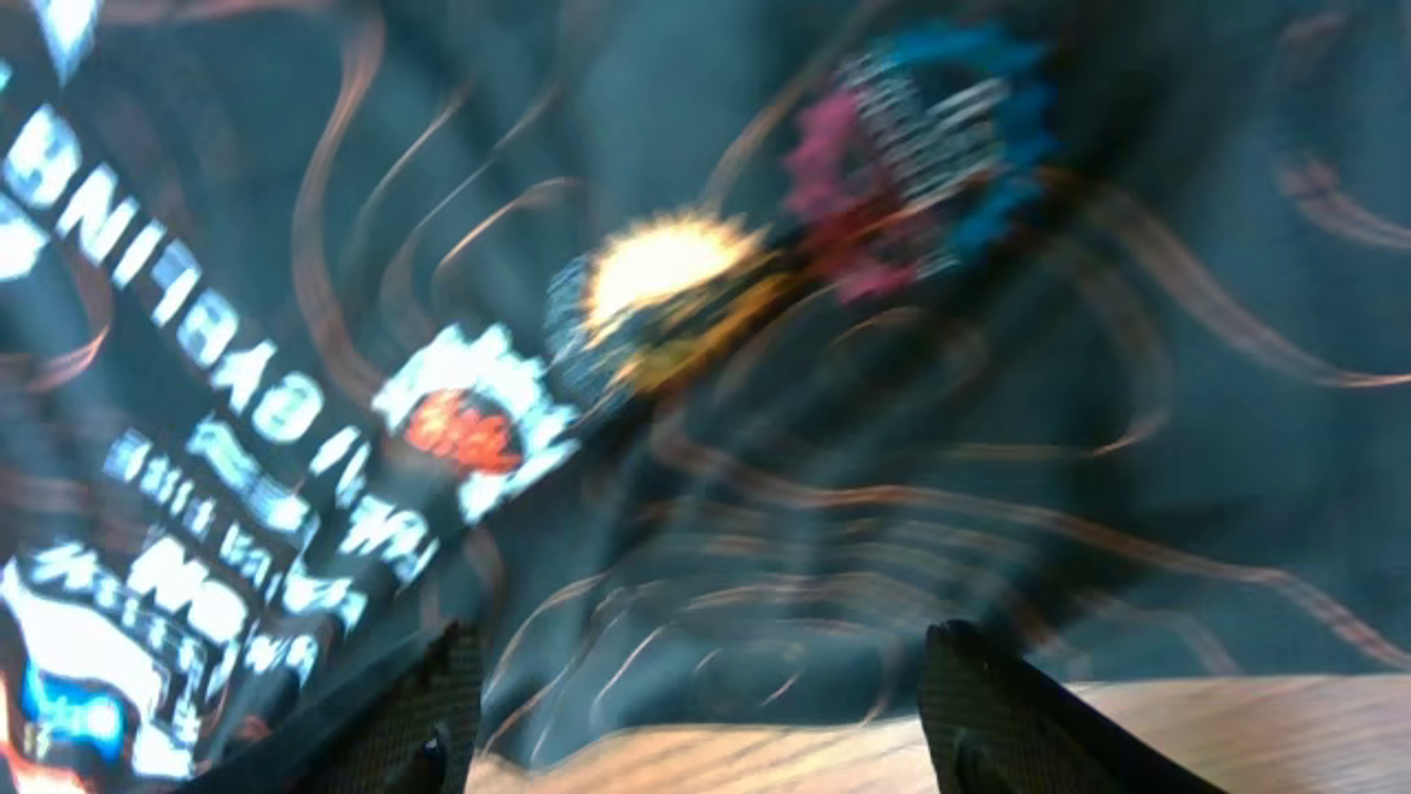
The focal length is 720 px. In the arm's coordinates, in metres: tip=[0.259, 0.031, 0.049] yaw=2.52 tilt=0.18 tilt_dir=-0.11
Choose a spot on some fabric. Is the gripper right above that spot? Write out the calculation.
Fabric: at (702, 340)
Where the gripper would land: (744, 429)
Gap right in the picture ~ -0.009 m
Gap up in the picture ~ 0.019 m
Picture right, in the arm's axes = (cos(yaw), sin(yaw)) = (cos(2.52), sin(2.52)) = (-0.813, 0.582)
Picture up, in the arm's axes = (-sin(yaw), cos(yaw)) = (-0.582, -0.813)
Move = gap right * picture right + gap up * picture up = -0.009 * (-0.813, 0.582) + 0.019 * (-0.582, -0.813) = (-0.004, -0.021) m
New position = tip + move = (0.259, 0.031) + (-0.004, -0.021) = (0.255, 0.010) m
Length of the move = sqrt((-0.004)**2 + (-0.021)**2) = 0.021 m
Lined up (within 0.02 m)? 0.021 >= 0.02, so no
